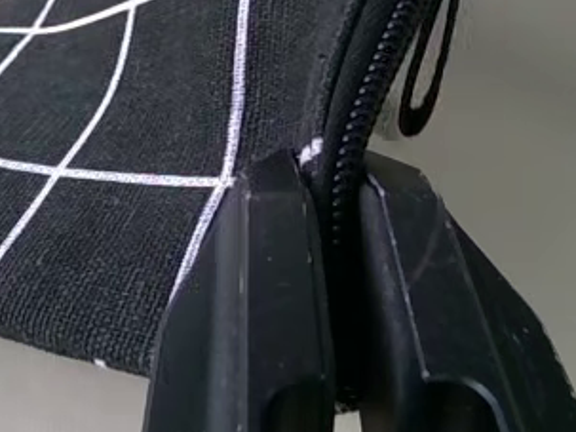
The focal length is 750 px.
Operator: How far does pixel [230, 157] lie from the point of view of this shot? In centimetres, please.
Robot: Approximately 11.5 cm.
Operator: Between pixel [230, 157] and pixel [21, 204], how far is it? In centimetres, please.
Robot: roughly 4.6 cm
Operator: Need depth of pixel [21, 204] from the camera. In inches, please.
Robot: Pixel [21, 204] sits about 5.4 in away.
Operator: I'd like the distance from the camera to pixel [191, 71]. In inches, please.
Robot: That's 5.1 in.
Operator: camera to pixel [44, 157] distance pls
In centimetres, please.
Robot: It's roughly 13.9 cm from the lens.
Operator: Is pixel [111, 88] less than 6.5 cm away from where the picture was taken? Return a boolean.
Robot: false
